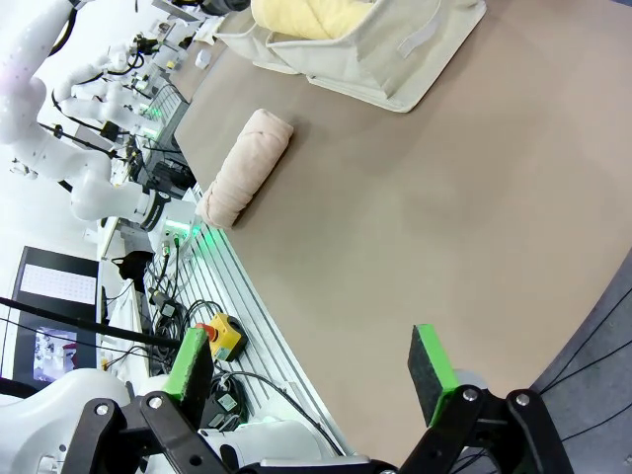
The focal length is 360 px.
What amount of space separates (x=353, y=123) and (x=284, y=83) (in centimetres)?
27.0

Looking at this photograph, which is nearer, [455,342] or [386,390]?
[455,342]

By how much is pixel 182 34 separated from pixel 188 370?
3687 mm

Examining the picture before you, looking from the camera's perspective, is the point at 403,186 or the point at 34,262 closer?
the point at 403,186

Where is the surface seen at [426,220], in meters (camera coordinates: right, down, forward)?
(0.114, -0.026, 0.367)

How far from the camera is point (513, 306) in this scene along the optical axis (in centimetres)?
27.8

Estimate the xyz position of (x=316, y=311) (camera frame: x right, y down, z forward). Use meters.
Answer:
(-0.002, 0.080, 0.433)

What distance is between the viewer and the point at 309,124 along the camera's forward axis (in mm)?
569

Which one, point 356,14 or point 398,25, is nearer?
point 398,25

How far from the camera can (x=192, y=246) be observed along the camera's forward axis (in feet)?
3.39

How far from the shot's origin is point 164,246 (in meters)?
1.04

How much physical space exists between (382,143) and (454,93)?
4.48 inches

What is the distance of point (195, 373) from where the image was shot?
10.8 cm

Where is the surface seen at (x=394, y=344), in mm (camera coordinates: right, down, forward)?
(77, 99, 348)

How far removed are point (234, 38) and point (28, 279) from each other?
1.11 meters

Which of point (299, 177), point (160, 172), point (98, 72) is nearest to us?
point (299, 177)

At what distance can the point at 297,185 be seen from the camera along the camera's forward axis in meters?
0.54

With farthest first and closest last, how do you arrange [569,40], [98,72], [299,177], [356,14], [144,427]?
[98,72] → [299,177] → [356,14] → [569,40] → [144,427]

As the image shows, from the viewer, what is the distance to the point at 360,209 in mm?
434

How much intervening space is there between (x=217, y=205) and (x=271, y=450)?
15.67 inches

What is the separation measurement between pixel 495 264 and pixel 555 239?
0.201 ft

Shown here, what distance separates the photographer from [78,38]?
9.373ft

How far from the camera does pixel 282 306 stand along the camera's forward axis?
476 millimetres
